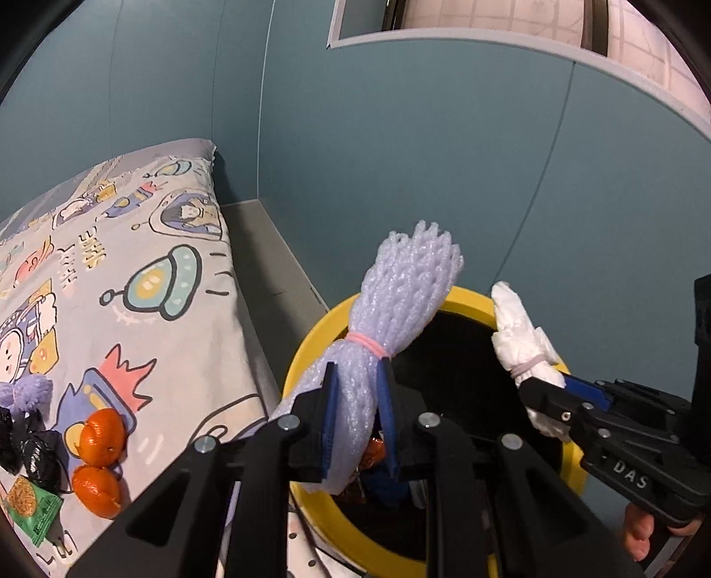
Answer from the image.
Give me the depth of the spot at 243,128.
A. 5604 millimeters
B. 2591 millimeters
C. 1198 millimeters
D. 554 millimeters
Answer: C
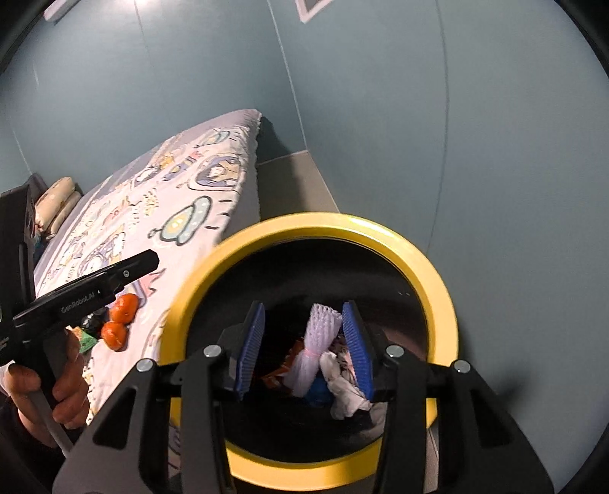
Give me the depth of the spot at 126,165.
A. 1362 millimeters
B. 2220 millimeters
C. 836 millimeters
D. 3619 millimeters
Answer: A
